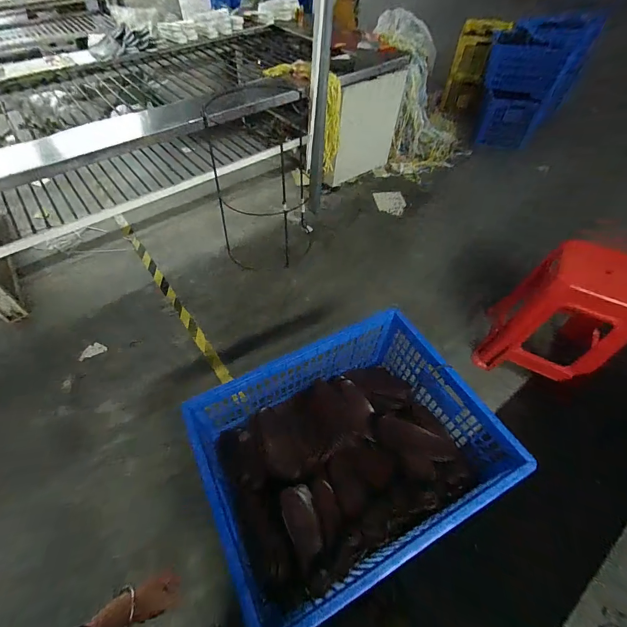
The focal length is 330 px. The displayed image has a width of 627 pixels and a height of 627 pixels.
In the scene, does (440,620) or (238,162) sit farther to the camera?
(238,162)

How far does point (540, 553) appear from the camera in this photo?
3.906 ft

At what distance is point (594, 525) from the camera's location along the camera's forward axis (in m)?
1.240

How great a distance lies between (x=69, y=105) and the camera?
193.4cm

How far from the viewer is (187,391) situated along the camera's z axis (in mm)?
1588

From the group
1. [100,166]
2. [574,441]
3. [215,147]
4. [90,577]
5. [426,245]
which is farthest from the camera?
[426,245]

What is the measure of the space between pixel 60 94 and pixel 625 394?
10.723 feet

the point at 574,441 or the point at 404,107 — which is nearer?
the point at 574,441

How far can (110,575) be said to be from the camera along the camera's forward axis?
4.134 feet

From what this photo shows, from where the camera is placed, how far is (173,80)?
2111mm

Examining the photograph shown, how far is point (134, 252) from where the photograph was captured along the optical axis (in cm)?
202.5

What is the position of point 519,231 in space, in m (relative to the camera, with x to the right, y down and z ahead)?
(1.070, -0.429, 1.806)

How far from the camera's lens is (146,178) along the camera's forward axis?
1969mm

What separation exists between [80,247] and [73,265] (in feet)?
0.648

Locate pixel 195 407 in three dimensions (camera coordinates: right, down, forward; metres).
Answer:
(-0.358, 0.281, 0.967)

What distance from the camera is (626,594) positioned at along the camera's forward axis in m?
1.094

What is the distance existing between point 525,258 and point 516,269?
0.063 meters

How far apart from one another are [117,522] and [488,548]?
1446 millimetres

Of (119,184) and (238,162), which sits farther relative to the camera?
(238,162)

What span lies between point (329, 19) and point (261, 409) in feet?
5.534

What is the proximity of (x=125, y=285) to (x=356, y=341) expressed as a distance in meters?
1.554

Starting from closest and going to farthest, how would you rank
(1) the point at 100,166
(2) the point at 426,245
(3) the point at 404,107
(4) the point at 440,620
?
1. (4) the point at 440,620
2. (1) the point at 100,166
3. (2) the point at 426,245
4. (3) the point at 404,107

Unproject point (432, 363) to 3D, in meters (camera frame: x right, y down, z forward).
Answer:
(0.398, 0.172, 1.154)
